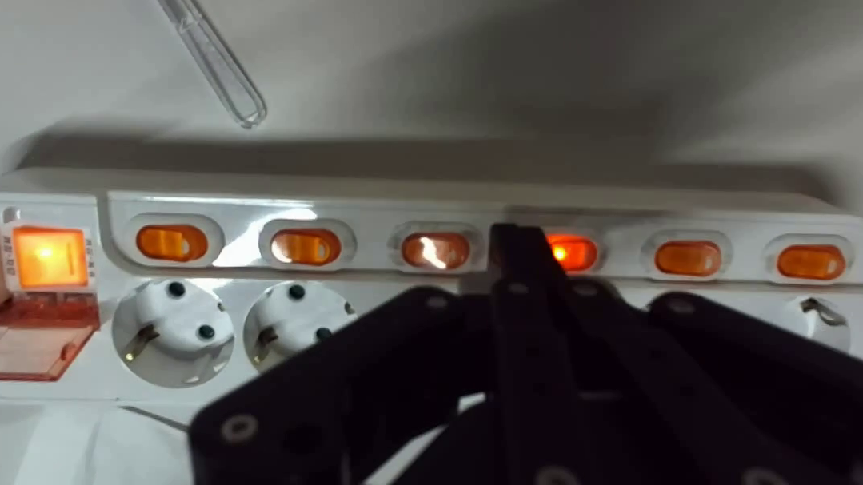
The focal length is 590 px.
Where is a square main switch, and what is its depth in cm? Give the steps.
Pixel: (49, 257)
Edges: (14, 259), (86, 257)
Size in the image = sqrt((86 - 14)^2 + (259 - 257)^2) = 72 px
True size ≈ 2.3 cm
Distance from the camera = focal length * true size / size in the image = 590 * 2.3 / 72 = 18.8 cm
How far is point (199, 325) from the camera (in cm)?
21.3
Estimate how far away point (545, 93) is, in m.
0.21
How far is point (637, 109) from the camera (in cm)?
21.6
